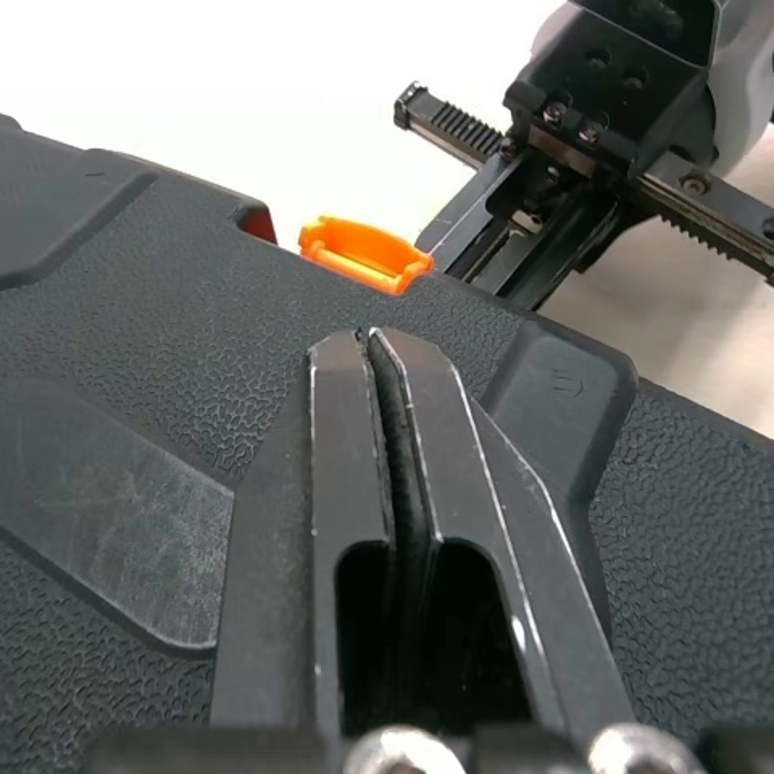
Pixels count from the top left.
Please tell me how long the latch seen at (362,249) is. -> 2.9cm
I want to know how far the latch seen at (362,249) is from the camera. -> 14.2cm
